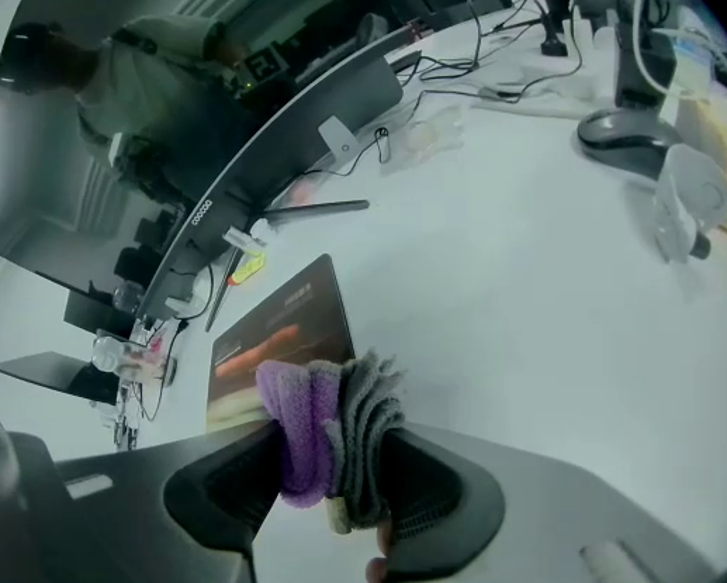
(1) The spot at (319, 425) — depth?
Solution: ~0.085 m
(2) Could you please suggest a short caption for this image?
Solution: Gripper holding fabric over a cluttered desk
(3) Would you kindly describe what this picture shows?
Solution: A gripper holds bunched purple and grey fabric above a white desk, with a monitor, a dark computer mouse, cables and a dark printed mat or booklet around it.
(4) The spot at (319, 425) to pixel (376, 299), how far?
Solution: ~0.100 m
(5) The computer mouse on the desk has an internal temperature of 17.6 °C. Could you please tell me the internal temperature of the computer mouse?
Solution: The internal temperature of the computer mouse is 17.6 °C.
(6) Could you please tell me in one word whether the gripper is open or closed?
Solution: Closed
(7) Looking at this photo, what's the depth of pixel (321, 338)?
Solution: ~0.170 m
